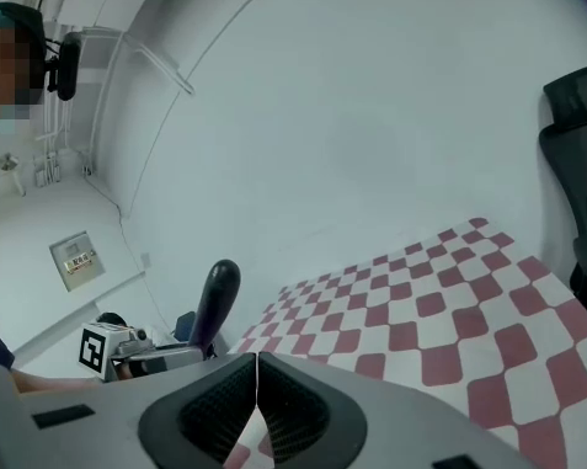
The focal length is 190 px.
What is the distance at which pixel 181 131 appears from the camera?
3.232 ft

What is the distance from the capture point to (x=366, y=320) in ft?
1.546

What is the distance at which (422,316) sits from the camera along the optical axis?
0.379 meters

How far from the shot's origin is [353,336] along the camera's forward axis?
1.431 feet

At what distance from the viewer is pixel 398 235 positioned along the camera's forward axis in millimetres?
751

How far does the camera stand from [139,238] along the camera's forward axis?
63.78 inches

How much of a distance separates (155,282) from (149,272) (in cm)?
13.6

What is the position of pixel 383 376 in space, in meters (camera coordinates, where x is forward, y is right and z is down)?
(0.289, 0.186, 0.262)

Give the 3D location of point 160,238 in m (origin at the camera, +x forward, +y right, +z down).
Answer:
(1.430, -1.201, 0.004)

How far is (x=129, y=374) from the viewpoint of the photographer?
14.6 centimetres

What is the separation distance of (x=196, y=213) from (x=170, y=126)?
0.633 metres

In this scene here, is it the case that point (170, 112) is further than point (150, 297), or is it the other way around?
point (150, 297)

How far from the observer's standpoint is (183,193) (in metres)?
1.143

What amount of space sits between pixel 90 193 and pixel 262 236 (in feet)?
7.633

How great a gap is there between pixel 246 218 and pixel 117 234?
182.4 cm

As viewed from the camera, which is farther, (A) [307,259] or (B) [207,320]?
(A) [307,259]

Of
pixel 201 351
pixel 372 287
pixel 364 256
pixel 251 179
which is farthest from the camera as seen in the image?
pixel 251 179
